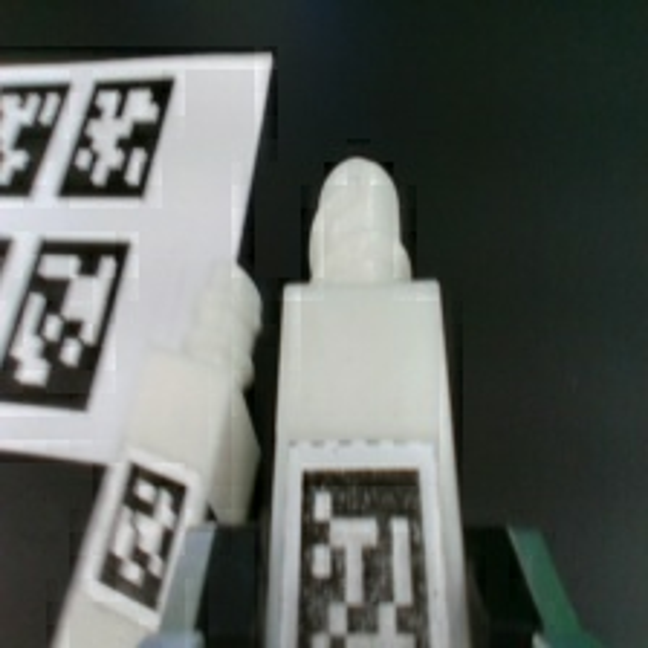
- how far behind point (623, 501), depth-wise, is point (365, 70)? Use a full sentence.
- In this image, point (365, 70) is behind point (623, 501) by roughly 8.2 cm.
- Guess how far point (215, 418) is from the lens. Use a full sentence.
- From where the picture was taken, point (215, 418) is about 13.2 cm away.
- Which is at a greater distance from the camera, point (507, 151) or point (189, 455)? Use a full sentence.
- Seen from the camera, of point (507, 151) and point (189, 455) the further one is point (507, 151).
- Distance of point (464, 305) relative to point (458, 177)? Use a full sentence.
- The distance separating point (458, 177) and point (464, 305) is roughly 3.7 cm.
- How far is point (623, 501) to point (507, 151)? Use a full sentence.
- The estimated distance from point (507, 151) to point (623, 501) is 8.9 cm.
- How far into the scene is point (458, 177), counting from the camera? Use a full sentence.
- The scene depth at point (458, 177) is 19.1 cm.
- Camera-to-point (464, 305) range? Use a full sentence.
- The distance from the camera to point (464, 305) is 17.0 cm.
